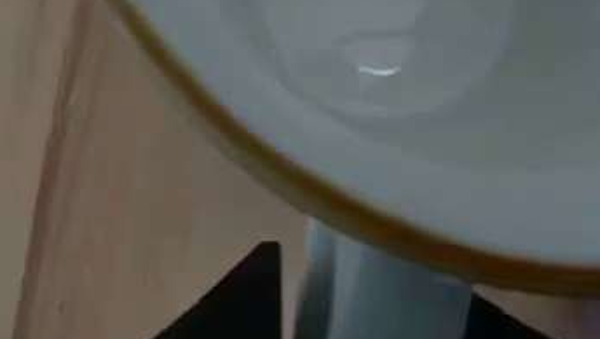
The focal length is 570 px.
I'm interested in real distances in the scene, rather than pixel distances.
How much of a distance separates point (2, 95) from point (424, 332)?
144 millimetres

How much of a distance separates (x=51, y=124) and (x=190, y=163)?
0.136ft

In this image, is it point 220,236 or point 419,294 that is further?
point 220,236

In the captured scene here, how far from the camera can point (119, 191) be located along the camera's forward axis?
0.162m

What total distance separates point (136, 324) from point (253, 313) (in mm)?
104

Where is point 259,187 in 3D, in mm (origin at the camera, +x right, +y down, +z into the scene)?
(-12, 5, 163)

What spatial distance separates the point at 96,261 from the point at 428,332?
0.126 m

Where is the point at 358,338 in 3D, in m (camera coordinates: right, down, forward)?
(0.006, 0.018, 0.060)

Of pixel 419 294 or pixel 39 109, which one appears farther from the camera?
pixel 39 109

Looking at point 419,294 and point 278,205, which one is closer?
point 419,294

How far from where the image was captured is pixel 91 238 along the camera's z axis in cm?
16.3

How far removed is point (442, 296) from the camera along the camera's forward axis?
2.40 inches

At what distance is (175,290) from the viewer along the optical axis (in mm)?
165

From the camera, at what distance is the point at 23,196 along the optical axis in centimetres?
16.1

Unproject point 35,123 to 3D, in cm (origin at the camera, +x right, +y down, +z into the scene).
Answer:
(-7.6, -1.3, 15.9)

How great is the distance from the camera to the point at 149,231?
0.536 ft

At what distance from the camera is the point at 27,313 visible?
16.4cm

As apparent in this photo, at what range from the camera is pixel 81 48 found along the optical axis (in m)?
0.158

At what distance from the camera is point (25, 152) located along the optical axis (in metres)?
0.160

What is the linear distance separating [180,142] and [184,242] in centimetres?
2.9

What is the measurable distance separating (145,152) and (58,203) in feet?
0.098
